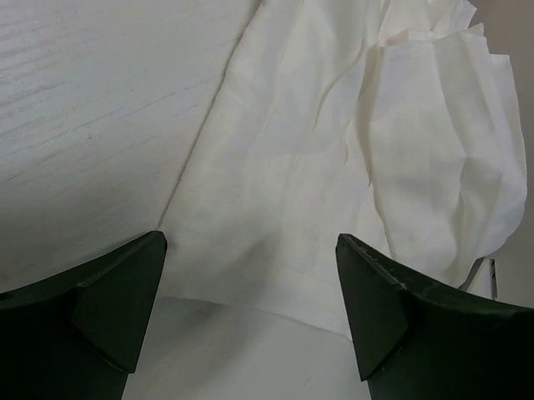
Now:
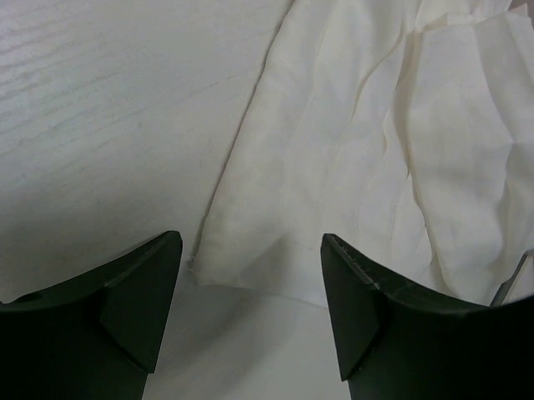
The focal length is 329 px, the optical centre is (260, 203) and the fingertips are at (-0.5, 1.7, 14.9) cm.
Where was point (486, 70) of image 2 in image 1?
[444, 85]
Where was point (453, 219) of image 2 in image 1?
[411, 227]
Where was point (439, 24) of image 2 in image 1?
[400, 39]
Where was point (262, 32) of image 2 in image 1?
[222, 43]
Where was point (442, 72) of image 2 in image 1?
[402, 86]
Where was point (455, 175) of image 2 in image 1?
[413, 185]
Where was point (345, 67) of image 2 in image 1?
[307, 79]
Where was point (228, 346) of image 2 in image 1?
[185, 356]
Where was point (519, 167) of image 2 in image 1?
[472, 180]
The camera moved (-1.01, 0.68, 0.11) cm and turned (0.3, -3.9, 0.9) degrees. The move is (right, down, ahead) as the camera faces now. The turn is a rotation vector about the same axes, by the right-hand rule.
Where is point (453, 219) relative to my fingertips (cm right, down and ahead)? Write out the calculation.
Match in image 1: (411, 227)
Lens distortion: small
Without the rotation = (411, 227) rotated by (-0.3, 3.9, -0.9) degrees = (439, 227)
Shift in x = 439 - 453 = -14 px
Pixels from centre = 439 - 260 = 179 px
Depth = (focal length · move right - pixels from centre · move ahead) / shift = (329 · (-1.01) - 179 · 0.11) / (-14) = (-332.29 - 19.69) / (-14) = -351.98 / (-14) = 25.1 cm
Right of the camera ≈ 14.9 cm
Down from the camera ≈ 1.3 cm
Offset = (right, down, depth) - fingertips = (14.9, 1.3, 25.1) - (-0.5, 1.7, 14.9) = (15.4, -0.4, 10.2) cm
Between the fingers? no
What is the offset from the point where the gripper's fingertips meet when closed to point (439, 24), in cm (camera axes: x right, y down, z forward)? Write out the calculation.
Match in image 1: (400, 39)
Lens distortion: small
Without the rotation = (400, 39) rotated by (-0.3, 3.9, -0.9) degrees = (424, 34)
Shift in x = 424 - 439 = -15 px
Pixels from centre = 424 - 260 = 164 px
Depth = (focal length · move right - pixels from centre · move ahead) / shift = (329 · (-1.01) - 164 · 0.11) / (-15) = (-332.29 - 18.04) / (-15) = -350.33 / (-15) = 23.4 cm
Right of the camera ≈ 13.0 cm
Down from the camera ≈ -13.0 cm
Offset = (right, down, depth) - fingertips = (13.0, -13.0, 23.4) - (-0.5, 1.7, 14.9) = (13.5, -14.7, 8.5) cm
Between the fingers? no
